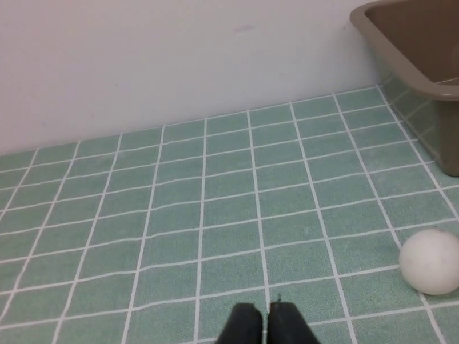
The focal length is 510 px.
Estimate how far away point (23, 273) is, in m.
0.396
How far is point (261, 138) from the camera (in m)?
0.504
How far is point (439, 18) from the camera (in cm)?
49.6
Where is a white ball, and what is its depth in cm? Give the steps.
Pixel: (434, 256)
Opposite edges: (434, 228), (434, 294)
Size in the image = 294 - 228 = 66 px
Real size ~ 4.0 cm
Distance from the camera = focal length * real size / size in the image = 510 * 4.0 / 66 = 30.9 cm
